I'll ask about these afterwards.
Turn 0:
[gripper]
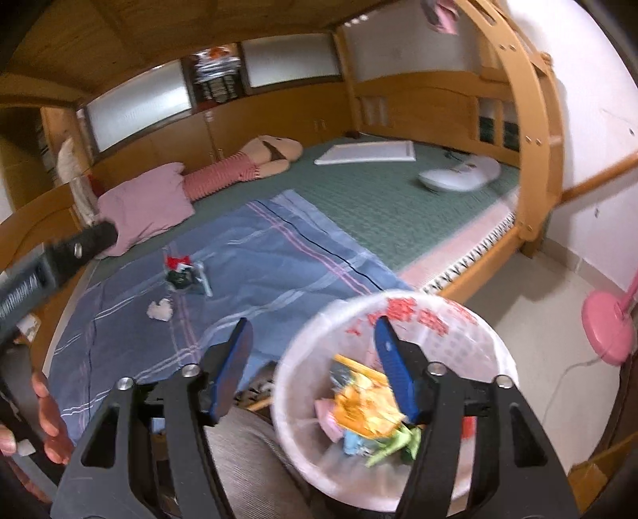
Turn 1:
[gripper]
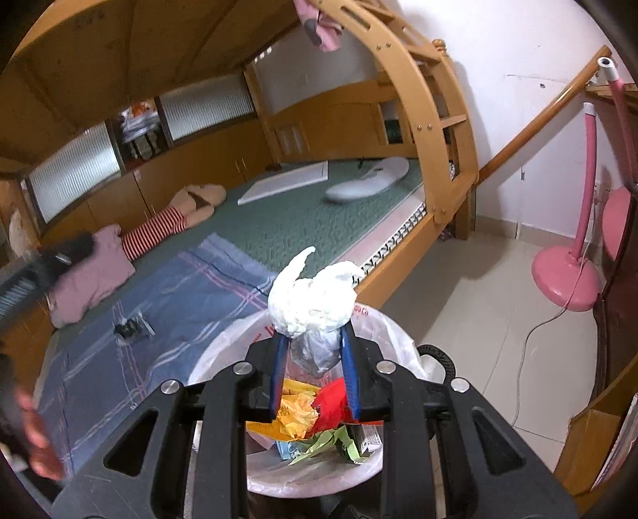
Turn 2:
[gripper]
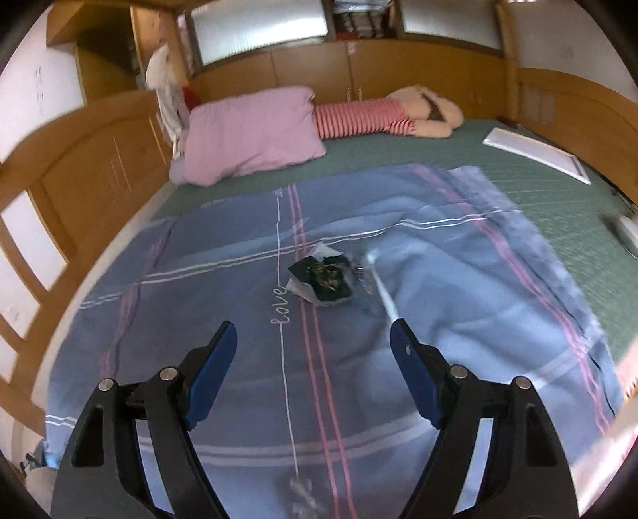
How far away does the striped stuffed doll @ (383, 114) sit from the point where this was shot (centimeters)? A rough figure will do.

About 84 cm.

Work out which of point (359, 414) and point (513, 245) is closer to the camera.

Point (359, 414).

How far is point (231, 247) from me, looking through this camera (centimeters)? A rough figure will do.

About 44 cm.

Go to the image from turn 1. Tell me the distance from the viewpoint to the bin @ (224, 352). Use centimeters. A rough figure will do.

About 31 cm.

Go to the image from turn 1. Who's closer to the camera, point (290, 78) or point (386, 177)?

Point (386, 177).

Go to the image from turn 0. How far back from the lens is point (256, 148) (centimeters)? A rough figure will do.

About 121 cm.

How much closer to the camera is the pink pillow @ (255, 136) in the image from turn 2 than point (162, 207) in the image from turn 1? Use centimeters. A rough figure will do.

67 cm.

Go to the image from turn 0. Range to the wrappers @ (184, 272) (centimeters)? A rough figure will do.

About 52 cm.

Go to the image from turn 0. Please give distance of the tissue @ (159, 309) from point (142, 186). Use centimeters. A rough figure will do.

About 85 cm.

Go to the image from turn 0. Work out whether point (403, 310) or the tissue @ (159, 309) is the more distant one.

The tissue @ (159, 309).

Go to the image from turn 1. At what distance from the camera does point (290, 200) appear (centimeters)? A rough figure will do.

About 102 cm.

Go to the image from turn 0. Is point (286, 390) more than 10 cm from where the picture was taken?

Yes.

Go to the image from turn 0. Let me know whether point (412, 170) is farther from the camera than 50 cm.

Yes.

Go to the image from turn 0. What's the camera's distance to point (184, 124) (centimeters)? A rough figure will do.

About 121 cm.

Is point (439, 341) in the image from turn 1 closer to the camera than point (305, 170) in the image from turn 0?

Yes.

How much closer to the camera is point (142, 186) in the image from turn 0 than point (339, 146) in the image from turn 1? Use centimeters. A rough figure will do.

40 cm.

